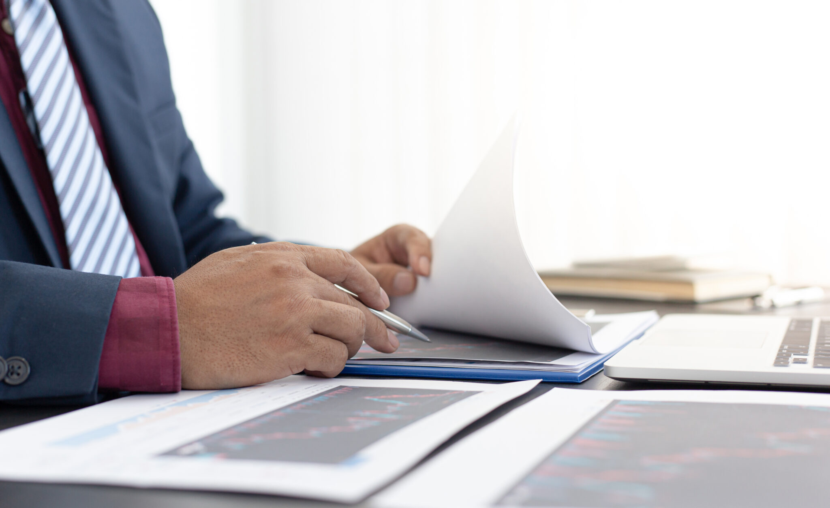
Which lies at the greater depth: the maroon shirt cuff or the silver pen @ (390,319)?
The silver pen
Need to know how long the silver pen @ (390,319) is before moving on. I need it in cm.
14.6 centimetres
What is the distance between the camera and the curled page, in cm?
71.4 centimetres
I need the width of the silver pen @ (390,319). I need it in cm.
1.0 centimetres
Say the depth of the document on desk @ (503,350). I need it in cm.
72.2 centimetres
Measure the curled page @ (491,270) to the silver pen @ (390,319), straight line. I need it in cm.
8.0 centimetres
